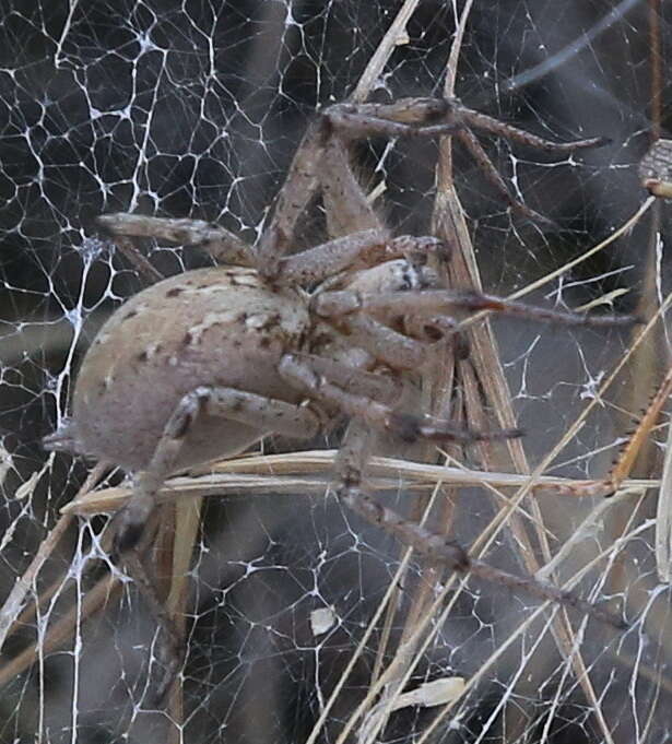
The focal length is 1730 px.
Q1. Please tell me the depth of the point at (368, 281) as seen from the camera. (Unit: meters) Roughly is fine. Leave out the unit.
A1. 0.07

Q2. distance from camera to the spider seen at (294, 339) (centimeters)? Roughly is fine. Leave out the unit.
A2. 7

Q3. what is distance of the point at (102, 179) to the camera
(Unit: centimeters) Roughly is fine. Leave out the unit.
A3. 8

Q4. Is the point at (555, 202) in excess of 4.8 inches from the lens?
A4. no

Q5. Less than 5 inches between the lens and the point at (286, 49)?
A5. yes

